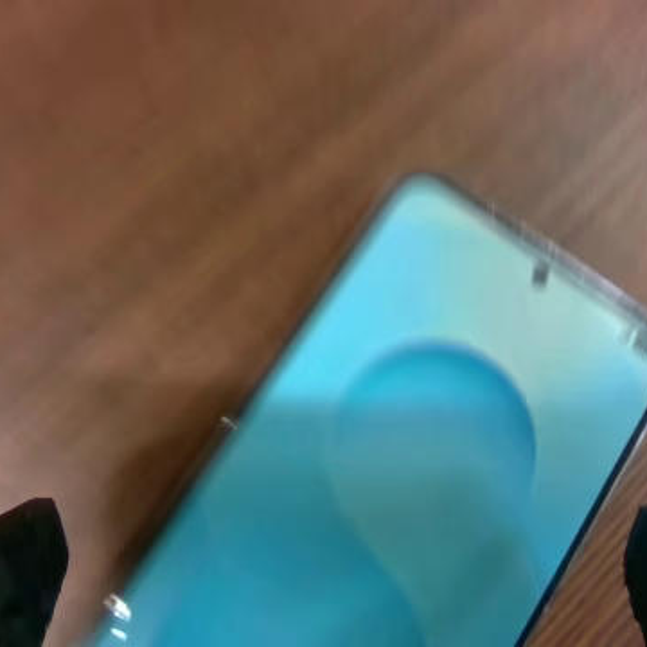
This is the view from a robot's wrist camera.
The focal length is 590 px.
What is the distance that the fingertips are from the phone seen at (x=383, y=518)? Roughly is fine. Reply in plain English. 24mm in a straight line.
